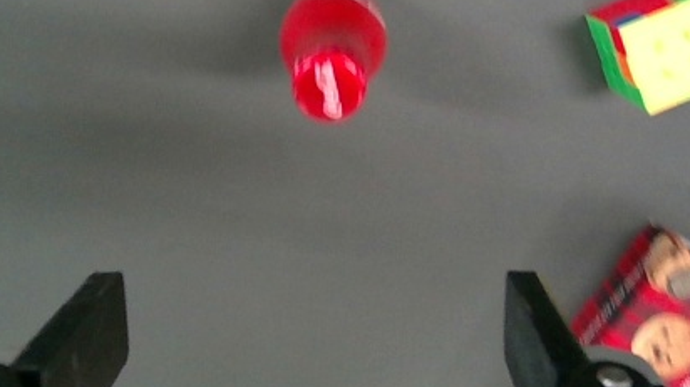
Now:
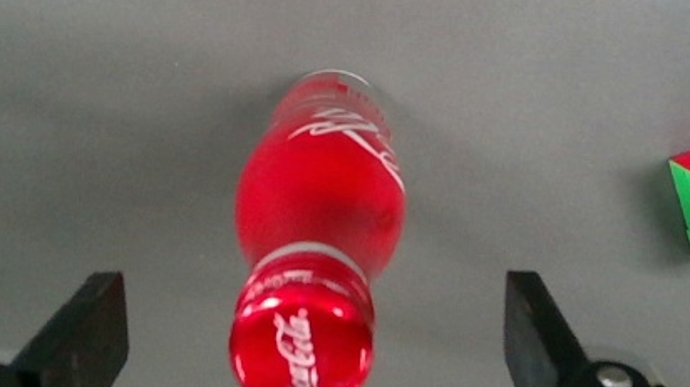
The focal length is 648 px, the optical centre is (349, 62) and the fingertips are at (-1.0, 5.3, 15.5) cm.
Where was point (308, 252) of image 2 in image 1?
[328, 43]
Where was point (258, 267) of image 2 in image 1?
[298, 58]
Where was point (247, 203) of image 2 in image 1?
[286, 39]
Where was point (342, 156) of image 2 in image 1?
[344, 6]
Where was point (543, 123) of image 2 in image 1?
out of view
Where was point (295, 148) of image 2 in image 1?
[313, 4]
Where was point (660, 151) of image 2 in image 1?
[577, 8]
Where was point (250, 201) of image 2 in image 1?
[288, 37]
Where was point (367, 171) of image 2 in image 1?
[361, 15]
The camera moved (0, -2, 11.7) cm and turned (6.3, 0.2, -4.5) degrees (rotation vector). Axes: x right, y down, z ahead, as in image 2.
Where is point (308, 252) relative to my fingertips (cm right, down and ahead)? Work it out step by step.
Same point in image 1: (328, 43)
Lens distortion: small
With the camera's turn undone = (328, 43) rotated by (-6.3, -0.2, 4.5) degrees = (324, 113)
Shift in y = 113 - 252 = -139 px
Pixels from centre = 113 - 62 = 51 px
Depth = (focal length * move down - pixels from centre * move ahead) / shift = (648 * (-2) - 51 * 11.7) / (-139) = (-1296 - 596.7) / (-139) = -1892.7 / (-139) = 13.6 cm
Right of the camera = (x - centre x) * depth / focal length = (308 - 349) * 13.6 / 648 = -0.9 cm
Down from the camera = (y - centre y) * depth / focal length = (252 - 62) * 13.6 / 648 = 4.0 cm
From the fingertips = (right, down, depth) - fingertips = (-0.9, 4.0, 13.6) - (-1.0, 5.3, 15.5) = (0.1, -1.3, -1.9) cm
If I closed now, would that point be between the fingertips? maybe
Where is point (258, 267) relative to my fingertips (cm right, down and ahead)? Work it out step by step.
Same point in image 1: (298, 58)
Lens distortion: small
With the camera's turn undone = (298, 58) rotated by (-6.3, -0.2, 4.5) degrees = (293, 125)
Shift in y = 125 - 267 = -142 px
Pixels from centre = 125 - 62 = 63 px
Depth = (focal length * move down - pixels from centre * move ahead) / shift = (648 * (-2) - 63 * 11.7) / (-142) = (-1296 - 737.1) / (-142) = -2033.1 / (-142) = 14.3 cm
Right of the camera = (x - centre x) * depth / focal length = (258 - 349) * 14.3 / 648 = -2.0 cm
Down from the camera = (y - centre y) * depth / focal length = (267 - 62) * 14.3 / 648 = 4.5 cm
From the fingertips = (right, down, depth) - fingertips = (-2.0, 4.5, 14.3) - (-1.0, 5.3, 15.5) = (-1.0, -0.8, -1.2) cm
If I closed now, would that point be between the fingertips? yes
